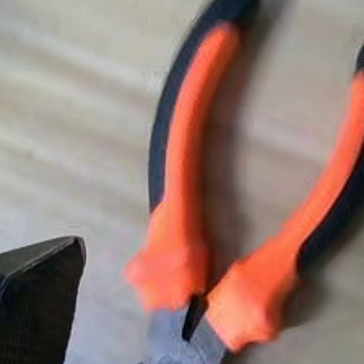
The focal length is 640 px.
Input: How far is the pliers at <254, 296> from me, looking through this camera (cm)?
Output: Its depth is about 16.2 cm.
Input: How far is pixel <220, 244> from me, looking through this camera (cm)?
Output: Its depth is about 17.9 cm.
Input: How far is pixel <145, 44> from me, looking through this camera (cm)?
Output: Its depth is about 19.1 cm.
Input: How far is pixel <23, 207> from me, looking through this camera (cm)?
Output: Its depth is about 19.8 cm.
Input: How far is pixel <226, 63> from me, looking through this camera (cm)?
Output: Its depth is about 17.7 cm.
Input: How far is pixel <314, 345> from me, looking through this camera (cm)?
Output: Its depth is about 17.0 cm.
